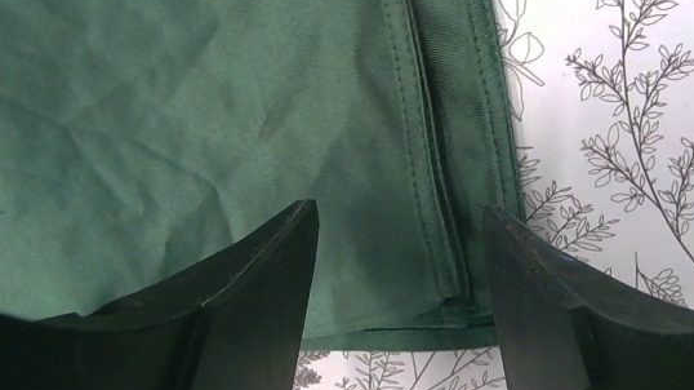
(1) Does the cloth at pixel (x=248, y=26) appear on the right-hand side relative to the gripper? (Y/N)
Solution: N
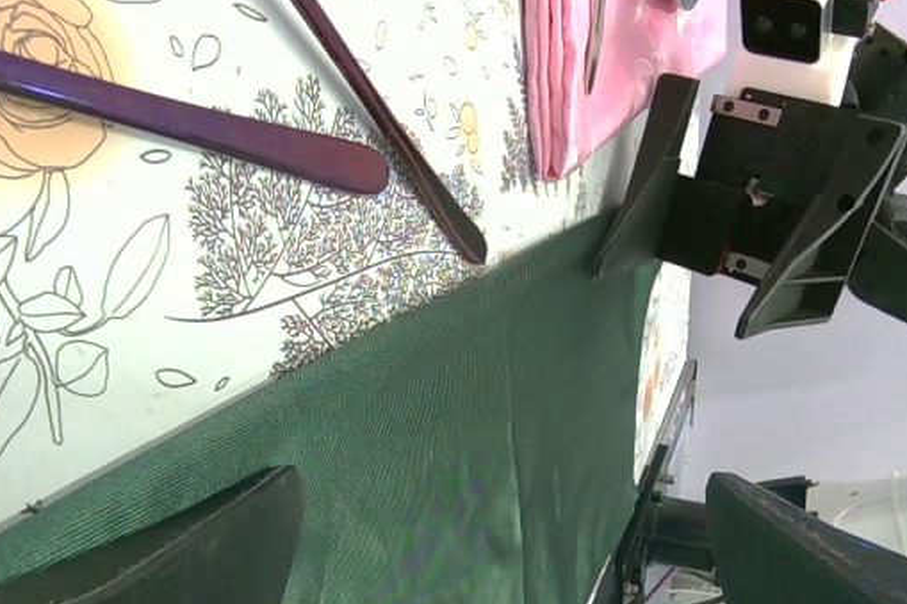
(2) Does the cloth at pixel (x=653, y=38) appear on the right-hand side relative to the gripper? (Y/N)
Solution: Y
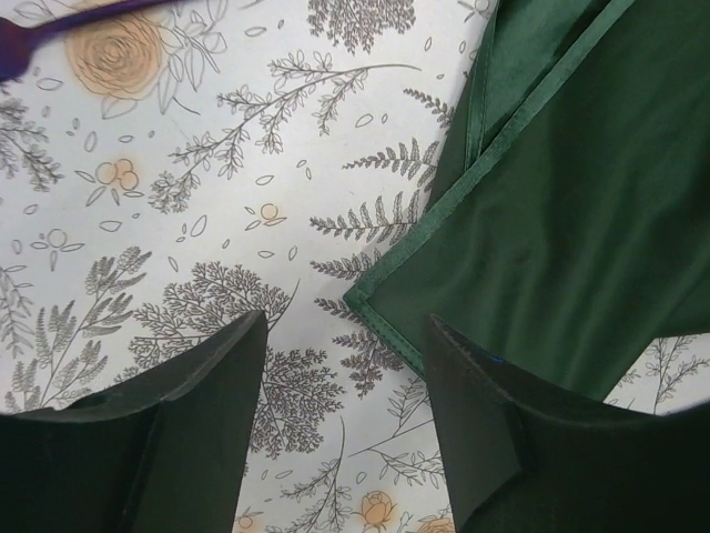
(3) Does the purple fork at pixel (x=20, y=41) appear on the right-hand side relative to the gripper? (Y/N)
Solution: N
